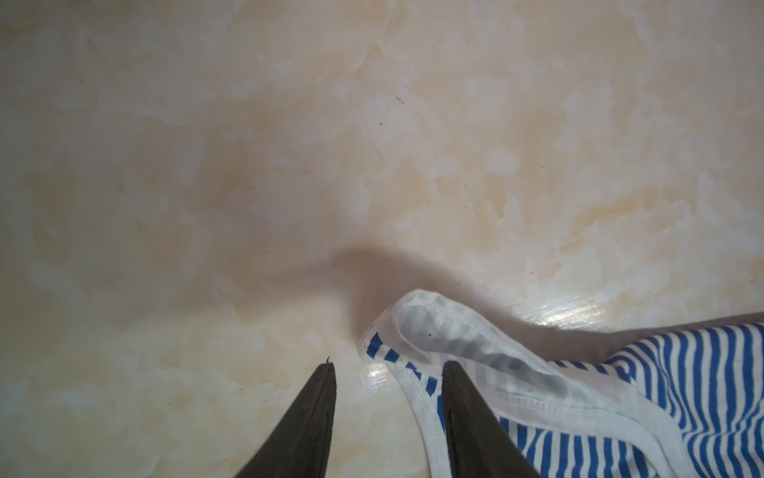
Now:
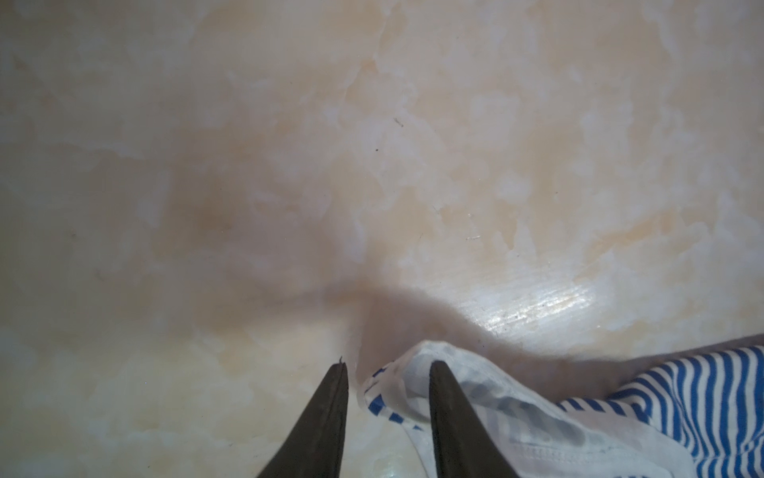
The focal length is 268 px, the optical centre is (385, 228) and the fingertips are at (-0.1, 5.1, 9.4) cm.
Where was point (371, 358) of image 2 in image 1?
[370, 312]
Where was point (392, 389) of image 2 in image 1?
[388, 324]
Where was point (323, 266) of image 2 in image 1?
[330, 226]
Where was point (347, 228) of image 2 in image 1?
[352, 192]
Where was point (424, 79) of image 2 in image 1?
[423, 63]
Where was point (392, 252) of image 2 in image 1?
[392, 216]
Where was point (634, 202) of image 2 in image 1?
[617, 178]
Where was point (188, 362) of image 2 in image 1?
[209, 308]
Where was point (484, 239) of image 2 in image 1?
[476, 208]
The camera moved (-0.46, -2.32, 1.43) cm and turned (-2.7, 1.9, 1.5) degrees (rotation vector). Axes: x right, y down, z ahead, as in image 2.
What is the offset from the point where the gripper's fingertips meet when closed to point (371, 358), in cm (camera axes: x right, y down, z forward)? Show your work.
Same point in image 1: (370, 312)
Lens distortion: small
Corrected for the turn = (370, 312) rotated by (2.7, -1.9, -1.5) degrees = (363, 299)
Shift in y = 299 − 358 = -59 px
Pixels from centre = 299 − 228 = 71 px
Depth = (focal length × move down − pixels from centre × move ahead) ÷ shift = (268 × (-2.32) − 71 × 1.43) ÷ (-59) = (-621.76 − 101.53) ÷ (-59) = -723.29 ÷ (-59) = 12.3 cm
Right of the camera ≈ -0.6 cm
Down from the camera ≈ 5.6 cm
Offset = (right, down, depth) − fingertips = (-0.6, 5.6, 12.3) − (-0.1, 5.1, 9.4) = (-0.5, 0.5, 2.9) cm
Between the fingers? no
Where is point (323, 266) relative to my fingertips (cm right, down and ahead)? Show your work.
Same point in image 1: (330, 226)
Lens distortion: small
Corrected for the turn = (330, 226) rotated by (2.7, -1.9, -1.5) degrees = (320, 215)
Shift in y = 215 − 266 = -51 px
Pixels from centre = 215 − 228 = -13 px
Depth = (focal length × move down − pixels from centre × move ahead) ÷ shift = (268 × (-2.32) − (-13) × 1.43) ÷ (-51) = (-621.76 − (-18.59)) ÷ (-51) = -603.17 ÷ (-51) = 11.8 cm
Right of the camera = (x − centre x) × depth ÷ focal length = (323 − 385) × 11.8 ÷ 268 = -2.7 cm
Down from the camera = (y − centre y) × depth ÷ focal length = (266 − 228) × 11.8 ÷ 268 = 1.7 cm
Offset = (right, down, depth) − fingertips = (-2.7, 1.7, 11.8) − (-0.1, 5.1, 9.4) = (-2.6, -3.4, 2.4) cm
Between the fingers? no
